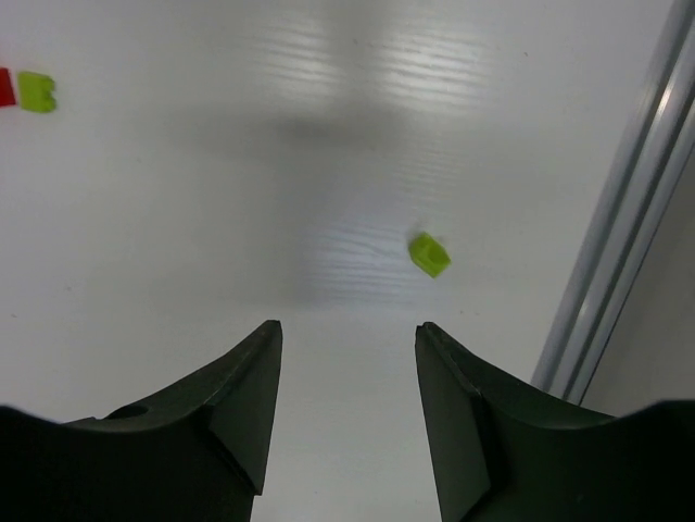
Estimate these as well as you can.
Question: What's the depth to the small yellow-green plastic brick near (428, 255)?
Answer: about 213 millimeters

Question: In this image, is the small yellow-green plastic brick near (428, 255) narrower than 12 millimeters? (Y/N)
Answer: N

